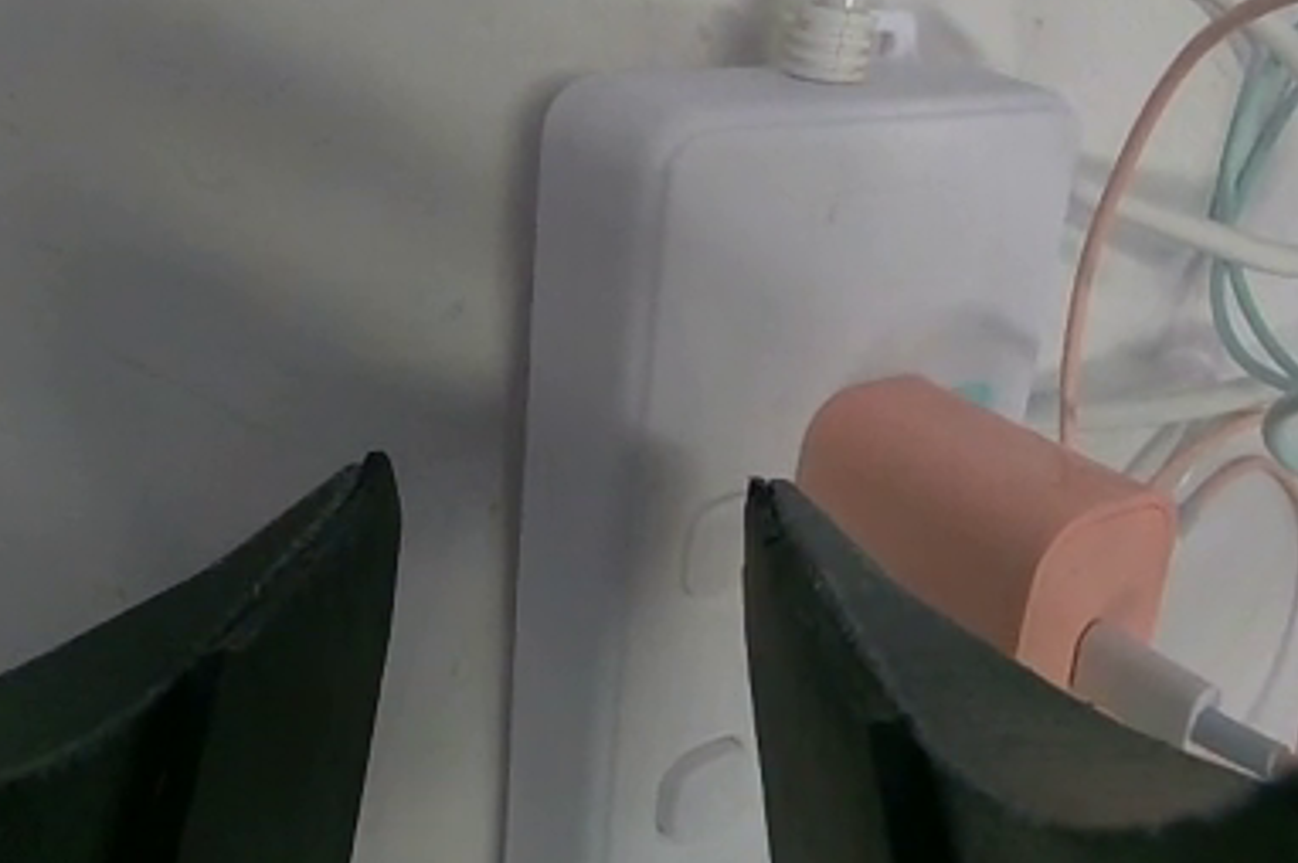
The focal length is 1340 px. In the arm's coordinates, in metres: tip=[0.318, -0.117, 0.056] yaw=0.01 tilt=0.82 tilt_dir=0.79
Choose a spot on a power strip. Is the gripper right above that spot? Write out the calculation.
Power strip: at (756, 239)
Where the gripper would land: (382, 382)
Error right in the picture ≈ 0.035 m
Error up in the picture ≈ 0.024 m
Picture right, in the arm's axes = (cos(yaw), sin(yaw)) = (cos(0.01), sin(0.01)) = (1.000, 0.010)
Picture up, in the arm's axes = (-sin(yaw), cos(yaw)) = (-0.010, 1.000)
Move = error right × picture right + error up × picture up = 0.035 × (1.000, 0.010) + 0.024 × (-0.010, 1.000) = (0.035, 0.024) m
Goal = tip + move = (0.318, -0.117) + (0.035, 0.024) = (0.353, -0.093) m
Distance to move = √(0.035² + 0.024²) = 0.042 m
Lined up (within 0.02 m)? 0.042 ≥ 0.02, so no
